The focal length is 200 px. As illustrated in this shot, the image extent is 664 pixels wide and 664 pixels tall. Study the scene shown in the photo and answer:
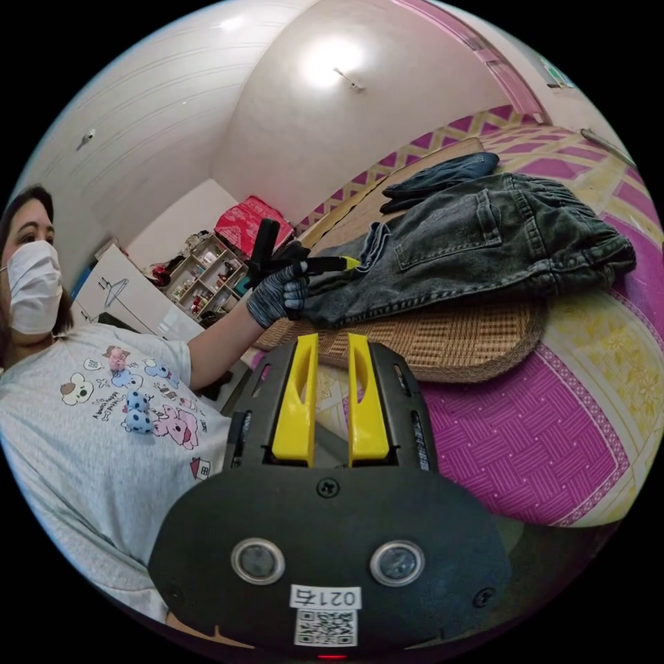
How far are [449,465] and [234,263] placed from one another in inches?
152.05

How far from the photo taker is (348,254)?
0.543m

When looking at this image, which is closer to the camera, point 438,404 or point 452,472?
point 452,472

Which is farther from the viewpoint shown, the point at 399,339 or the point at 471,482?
the point at 399,339

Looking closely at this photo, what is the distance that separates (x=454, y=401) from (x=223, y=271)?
385.4 cm

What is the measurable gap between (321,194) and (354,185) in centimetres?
58.9

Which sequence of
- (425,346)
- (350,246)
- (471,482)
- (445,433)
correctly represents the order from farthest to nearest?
(350,246) → (425,346) → (445,433) → (471,482)

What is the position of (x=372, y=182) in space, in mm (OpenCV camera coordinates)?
(442, -1889, 1929)

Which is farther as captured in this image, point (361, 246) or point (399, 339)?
point (361, 246)

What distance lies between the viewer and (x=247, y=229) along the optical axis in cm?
294.4

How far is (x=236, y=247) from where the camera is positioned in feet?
9.681

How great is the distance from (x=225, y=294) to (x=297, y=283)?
346.5 cm

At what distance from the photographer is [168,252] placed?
2.580m

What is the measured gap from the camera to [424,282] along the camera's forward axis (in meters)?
0.265

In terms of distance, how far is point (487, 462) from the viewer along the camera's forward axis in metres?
0.117

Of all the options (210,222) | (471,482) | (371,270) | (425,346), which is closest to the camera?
(471,482)

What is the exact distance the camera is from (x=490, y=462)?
0.379 feet

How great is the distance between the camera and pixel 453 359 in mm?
187

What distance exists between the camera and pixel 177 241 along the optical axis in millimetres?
2663

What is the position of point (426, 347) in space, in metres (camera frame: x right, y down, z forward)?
(0.108, 0.010, 0.223)

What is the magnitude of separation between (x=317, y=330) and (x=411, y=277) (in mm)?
217

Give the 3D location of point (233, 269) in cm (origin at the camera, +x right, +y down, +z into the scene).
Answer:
(-184.2, -124.8, 314.5)

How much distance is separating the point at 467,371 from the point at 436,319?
0.092m
